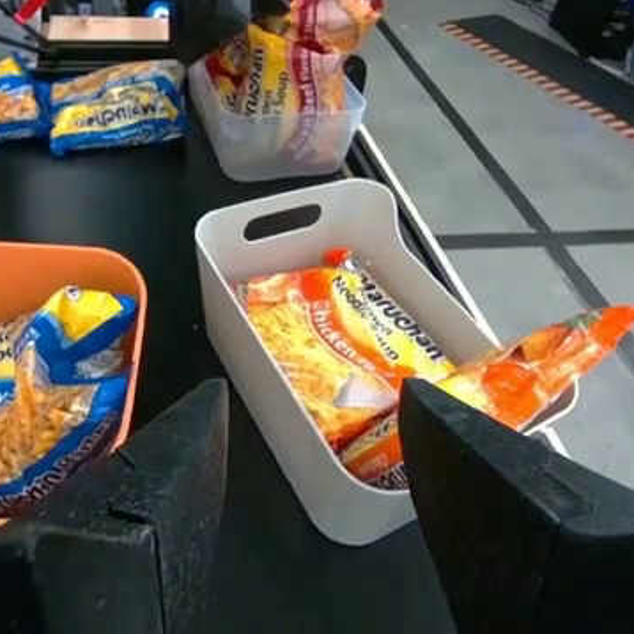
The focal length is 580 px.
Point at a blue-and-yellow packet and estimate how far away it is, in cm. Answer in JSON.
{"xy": [121, 103], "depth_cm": 51.2}
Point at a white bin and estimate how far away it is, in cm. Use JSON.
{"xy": [356, 512], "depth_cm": 25.4}
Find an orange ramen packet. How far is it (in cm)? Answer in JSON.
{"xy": [344, 340], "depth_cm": 34.1}
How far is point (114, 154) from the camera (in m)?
0.51
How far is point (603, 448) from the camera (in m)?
1.34
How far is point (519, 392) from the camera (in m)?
0.23
